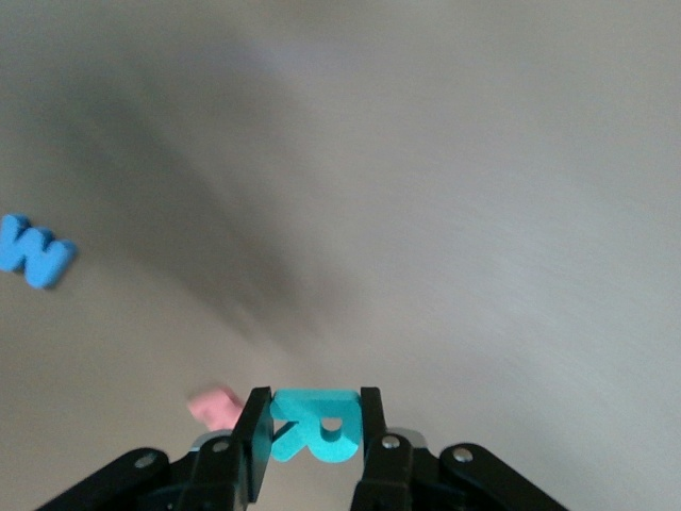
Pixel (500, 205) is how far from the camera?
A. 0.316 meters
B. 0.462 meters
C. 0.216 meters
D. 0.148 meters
C. 0.216 meters
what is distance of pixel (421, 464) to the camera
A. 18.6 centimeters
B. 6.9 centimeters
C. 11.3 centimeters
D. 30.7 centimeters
C. 11.3 centimeters
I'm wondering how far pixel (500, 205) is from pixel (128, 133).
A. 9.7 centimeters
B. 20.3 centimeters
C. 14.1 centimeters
B. 20.3 centimeters
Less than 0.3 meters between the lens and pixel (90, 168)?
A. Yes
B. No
A. Yes
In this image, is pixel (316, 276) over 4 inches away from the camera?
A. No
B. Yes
B. Yes
